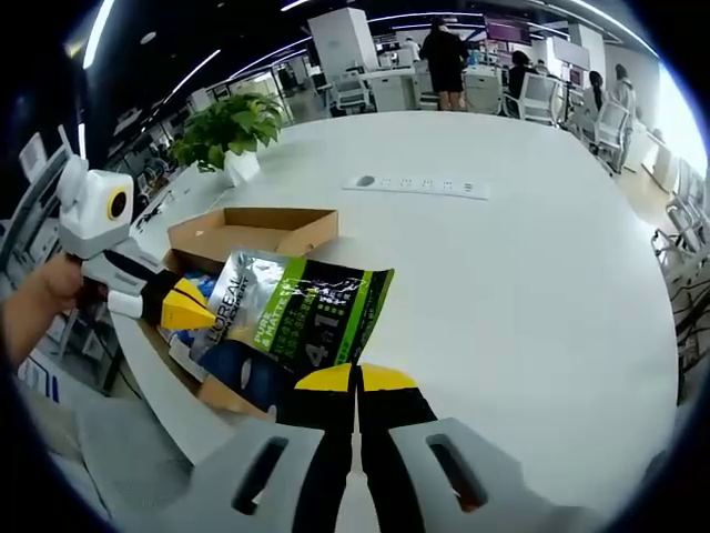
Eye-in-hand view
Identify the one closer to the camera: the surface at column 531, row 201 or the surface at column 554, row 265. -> the surface at column 554, row 265
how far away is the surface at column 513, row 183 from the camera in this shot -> 37.5 centimeters
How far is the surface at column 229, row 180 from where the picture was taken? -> 66.0 centimeters
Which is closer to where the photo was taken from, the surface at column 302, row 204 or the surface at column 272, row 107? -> the surface at column 302, row 204
